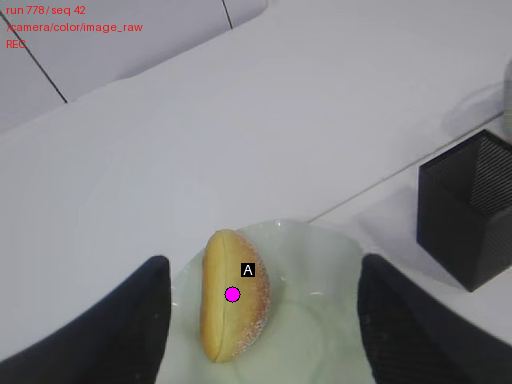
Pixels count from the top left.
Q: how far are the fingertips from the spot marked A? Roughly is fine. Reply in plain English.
Measured from the fingertips, the spot marked A is 24 cm away.

